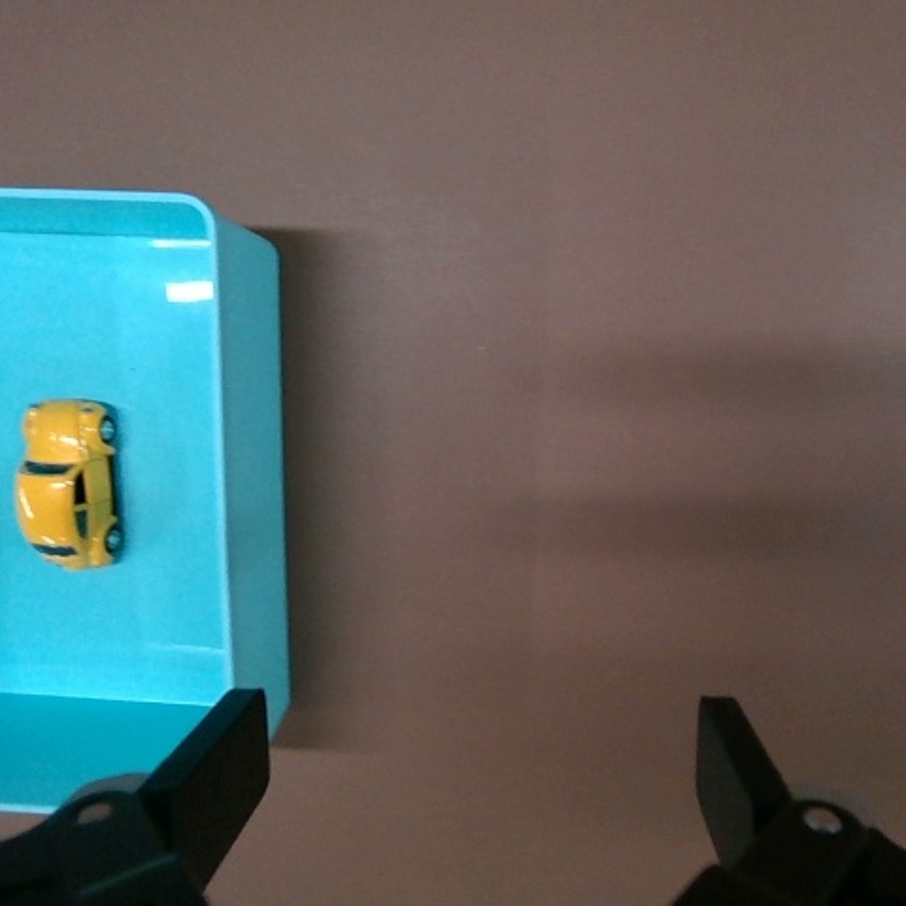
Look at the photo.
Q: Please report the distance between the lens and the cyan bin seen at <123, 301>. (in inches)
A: In camera coordinates, the cyan bin seen at <123, 301> has a depth of 17.1 in.
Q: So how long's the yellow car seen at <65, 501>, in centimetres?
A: The length of the yellow car seen at <65, 501> is about 10.3 cm.
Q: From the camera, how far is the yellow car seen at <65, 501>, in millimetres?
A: The estimated depth of the yellow car seen at <65, 501> from the camera is 423 mm.
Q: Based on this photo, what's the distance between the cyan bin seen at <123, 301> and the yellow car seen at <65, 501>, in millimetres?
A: Straight-line distance, the cyan bin seen at <123, 301> to the yellow car seen at <65, 501>: 123 mm.
